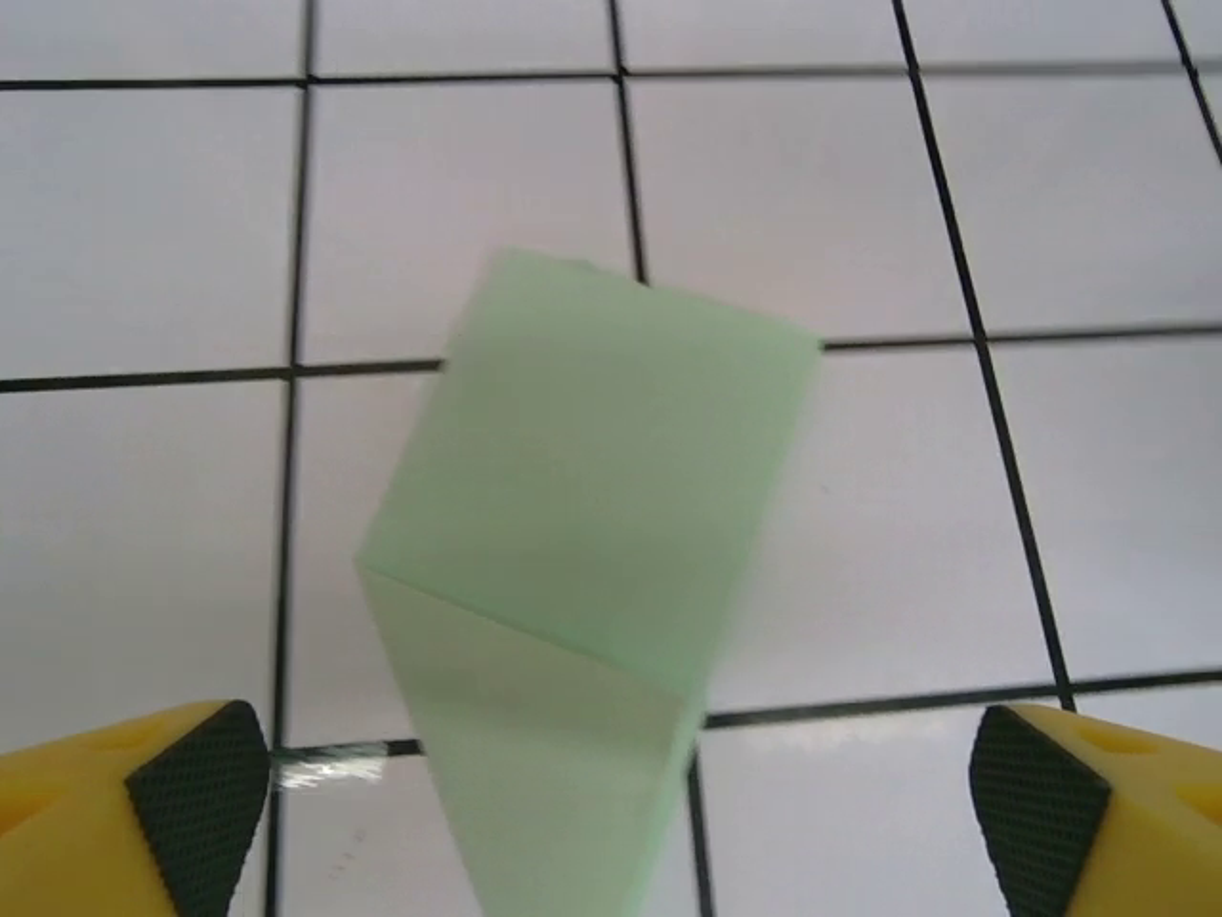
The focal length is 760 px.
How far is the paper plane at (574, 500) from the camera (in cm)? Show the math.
Real size ~ 15.8 cm
Edges: (462, 858), (642, 286)
Apparent size = sqrt((642 - 462)**2 + (858 - 286)**2) = 600 px
Depth = focal length * real size / apparent size = 760 * 15.8 / 600 = 20.0 cm
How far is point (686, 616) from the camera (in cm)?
19.5
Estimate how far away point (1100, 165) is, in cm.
24.6
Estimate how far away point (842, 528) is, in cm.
20.5
